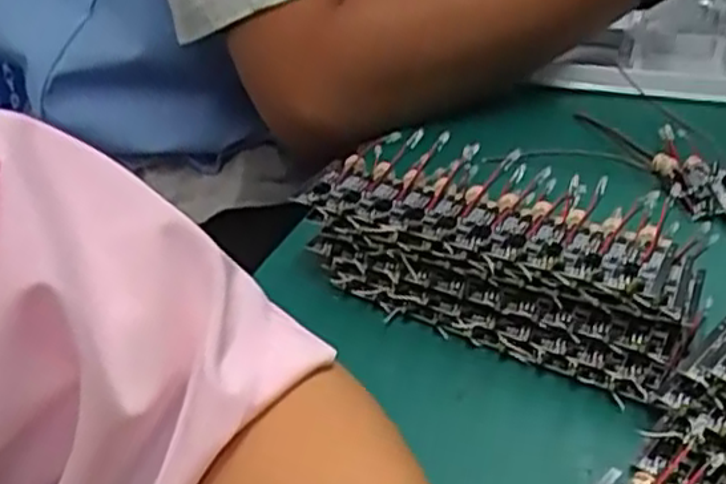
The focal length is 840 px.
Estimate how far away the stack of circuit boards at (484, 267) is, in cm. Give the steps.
Opposite edges: (317, 186), (701, 323)
Physical size ≈ 18.2 cm
Apparent size = √((701 - 317)² + (323 - 186)²) = 408 px
Depth = focal length × physical size / apparent size = 840 × 18.2 / 408 = 37.5 cm
